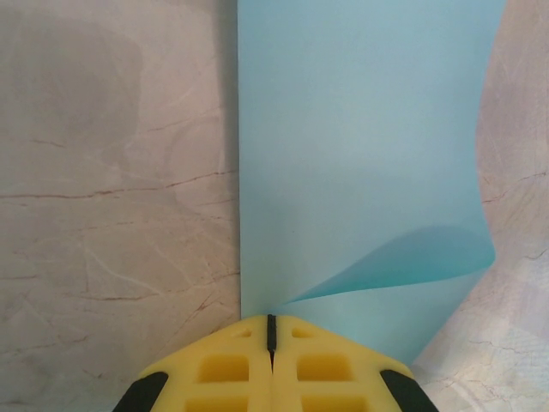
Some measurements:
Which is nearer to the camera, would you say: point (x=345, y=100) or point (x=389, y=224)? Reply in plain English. Between point (x=345, y=100) and point (x=389, y=224), the one that comes first in depth is point (x=345, y=100).
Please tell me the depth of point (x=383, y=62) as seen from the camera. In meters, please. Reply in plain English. Measured from the camera, point (x=383, y=62) is 0.090 m away.
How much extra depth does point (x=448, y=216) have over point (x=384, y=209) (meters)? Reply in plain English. Point (x=448, y=216) is more remote from the camera than point (x=384, y=209) by 0.020 m.
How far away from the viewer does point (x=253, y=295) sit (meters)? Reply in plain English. From the lens, point (x=253, y=295) is about 0.089 m away.
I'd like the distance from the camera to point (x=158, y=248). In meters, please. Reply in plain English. The image puts point (x=158, y=248) at a depth of 0.072 m.
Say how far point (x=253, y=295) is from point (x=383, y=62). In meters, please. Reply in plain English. The real-world distance between point (x=253, y=295) and point (x=383, y=62) is approximately 0.071 m.
